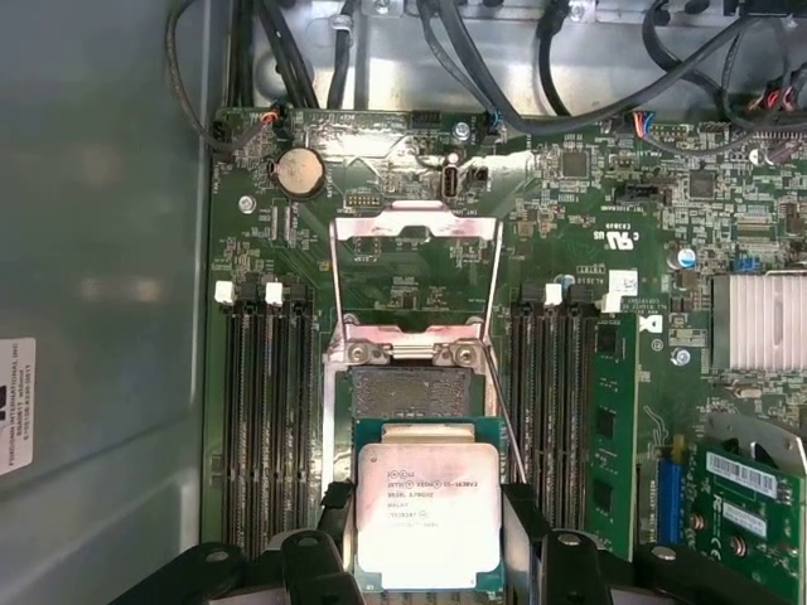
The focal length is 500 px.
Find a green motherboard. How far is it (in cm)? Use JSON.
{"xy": [380, 151], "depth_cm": 22.3}
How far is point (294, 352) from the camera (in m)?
0.219
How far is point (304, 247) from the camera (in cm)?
22.1
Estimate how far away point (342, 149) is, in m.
0.223
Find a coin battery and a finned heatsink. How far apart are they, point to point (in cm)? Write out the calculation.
Coin battery: at (300, 172), depth ≈ 21.6 cm
Finned heatsink: at (759, 322), depth ≈ 21.4 cm
Gap across the image ≈ 20.8 cm
Depth gap = 21.6 − 21.4 = 0.2 cm
Total distance = √(gap across the image² + depth gap²) = √(20.8² + 0.2²) = 20.8 cm
